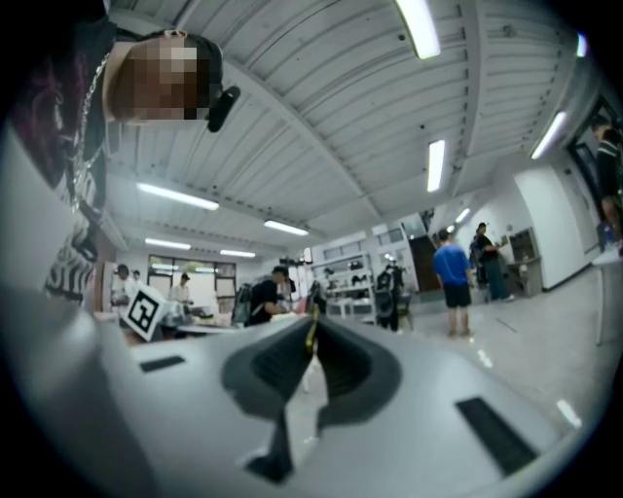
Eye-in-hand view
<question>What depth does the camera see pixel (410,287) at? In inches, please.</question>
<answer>204.4 inches</answer>
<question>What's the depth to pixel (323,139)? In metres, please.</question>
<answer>1.635 metres</answer>
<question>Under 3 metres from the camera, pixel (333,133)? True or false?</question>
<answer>true</answer>
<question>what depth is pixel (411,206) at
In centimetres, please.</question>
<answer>354.3 centimetres</answer>
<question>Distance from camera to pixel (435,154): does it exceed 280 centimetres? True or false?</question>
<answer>false</answer>
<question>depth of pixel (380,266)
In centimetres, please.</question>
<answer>386.9 centimetres</answer>
